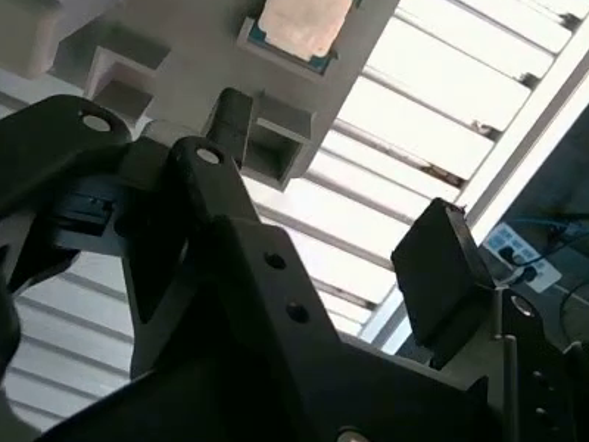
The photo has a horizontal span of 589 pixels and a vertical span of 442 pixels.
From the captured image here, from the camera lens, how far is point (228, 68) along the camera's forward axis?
1.138 feet

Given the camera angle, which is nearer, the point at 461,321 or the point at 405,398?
the point at 405,398

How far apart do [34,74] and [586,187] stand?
4.336 feet

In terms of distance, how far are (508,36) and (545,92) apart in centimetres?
4.4

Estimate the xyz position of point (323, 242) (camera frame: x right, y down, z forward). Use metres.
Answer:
(0.021, 0.015, 0.419)

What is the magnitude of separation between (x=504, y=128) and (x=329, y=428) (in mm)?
344

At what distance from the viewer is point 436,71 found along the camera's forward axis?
1.154ft

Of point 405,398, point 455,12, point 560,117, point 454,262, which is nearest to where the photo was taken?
point 405,398

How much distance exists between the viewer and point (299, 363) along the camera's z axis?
0.070 meters

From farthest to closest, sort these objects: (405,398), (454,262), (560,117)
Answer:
(560,117) → (454,262) → (405,398)

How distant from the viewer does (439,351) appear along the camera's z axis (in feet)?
0.409

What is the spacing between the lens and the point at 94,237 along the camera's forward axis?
0.336 feet

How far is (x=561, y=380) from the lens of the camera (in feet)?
0.313

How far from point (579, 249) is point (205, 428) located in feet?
4.819

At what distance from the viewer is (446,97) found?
36.0 centimetres

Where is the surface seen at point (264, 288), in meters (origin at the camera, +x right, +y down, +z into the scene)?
(-0.004, 0.009, 0.079)

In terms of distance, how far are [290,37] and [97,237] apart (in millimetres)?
246

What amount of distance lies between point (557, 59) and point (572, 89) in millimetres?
22

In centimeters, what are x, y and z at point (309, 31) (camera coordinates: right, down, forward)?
(0.9, -10.5, 32.0)

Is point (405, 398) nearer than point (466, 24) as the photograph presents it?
Yes

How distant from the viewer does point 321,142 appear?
372mm

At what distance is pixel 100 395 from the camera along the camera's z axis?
50.6cm

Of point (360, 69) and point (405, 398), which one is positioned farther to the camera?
point (360, 69)
